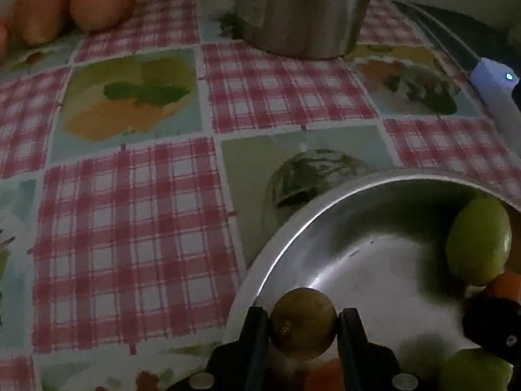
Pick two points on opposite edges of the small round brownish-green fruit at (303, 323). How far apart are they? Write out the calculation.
Real size ≈ 2.7 cm
Opposite edges: (303, 287), (303, 360)
Apparent size = 360 − 287 = 73 px
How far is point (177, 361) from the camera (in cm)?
14.7
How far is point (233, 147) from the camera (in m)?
0.21
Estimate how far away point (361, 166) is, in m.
0.22
